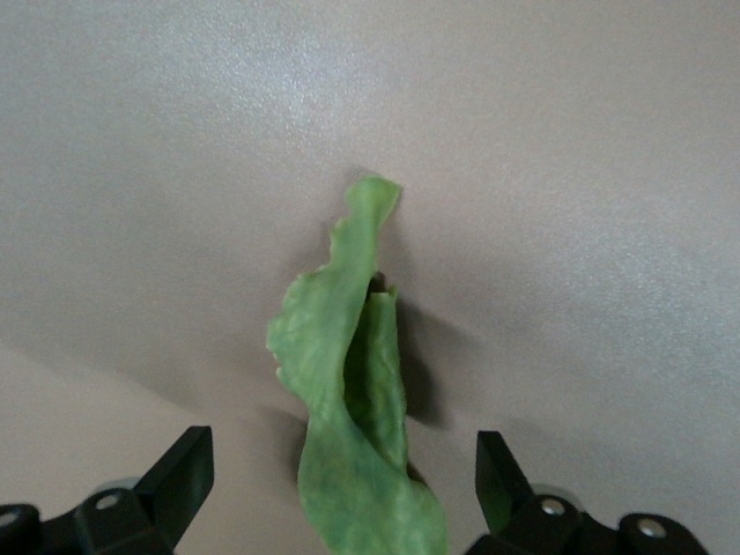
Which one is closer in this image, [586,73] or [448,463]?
[586,73]

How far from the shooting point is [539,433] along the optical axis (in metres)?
0.167

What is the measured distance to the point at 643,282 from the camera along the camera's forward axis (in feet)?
0.495

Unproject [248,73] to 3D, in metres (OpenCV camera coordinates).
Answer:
(-0.041, -0.069, 0.146)

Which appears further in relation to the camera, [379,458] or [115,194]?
[115,194]

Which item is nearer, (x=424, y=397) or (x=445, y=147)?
(x=445, y=147)

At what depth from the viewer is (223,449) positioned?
7.12 inches

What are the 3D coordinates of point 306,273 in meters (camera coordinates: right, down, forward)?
(-0.023, -0.003, 0.153)

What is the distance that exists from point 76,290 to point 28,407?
59mm

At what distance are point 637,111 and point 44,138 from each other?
20.0 cm

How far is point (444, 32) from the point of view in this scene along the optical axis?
0.455 ft

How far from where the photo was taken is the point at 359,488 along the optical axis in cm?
14.1

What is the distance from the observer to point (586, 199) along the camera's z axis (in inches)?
5.76

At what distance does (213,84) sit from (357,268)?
7.9cm

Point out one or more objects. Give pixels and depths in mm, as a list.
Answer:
- lettuce (353, 429): 133 mm

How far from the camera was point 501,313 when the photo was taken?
15.8 centimetres

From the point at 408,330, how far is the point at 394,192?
0.049m

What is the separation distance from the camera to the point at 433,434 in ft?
0.563
